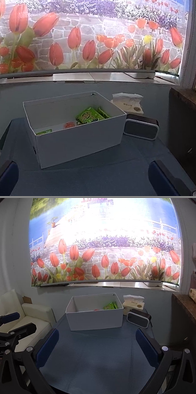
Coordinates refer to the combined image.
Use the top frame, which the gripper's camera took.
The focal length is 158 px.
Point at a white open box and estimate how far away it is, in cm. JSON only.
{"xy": [79, 143], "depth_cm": 44.6}
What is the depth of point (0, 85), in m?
0.659
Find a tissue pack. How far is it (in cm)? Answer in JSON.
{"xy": [127, 102], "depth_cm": 62.3}
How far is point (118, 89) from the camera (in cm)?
78.2
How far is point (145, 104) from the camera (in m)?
0.855
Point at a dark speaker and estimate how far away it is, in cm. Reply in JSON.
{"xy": [141, 129], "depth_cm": 56.2}
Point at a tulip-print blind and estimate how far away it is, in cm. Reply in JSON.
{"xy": [49, 27], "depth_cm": 56.1}
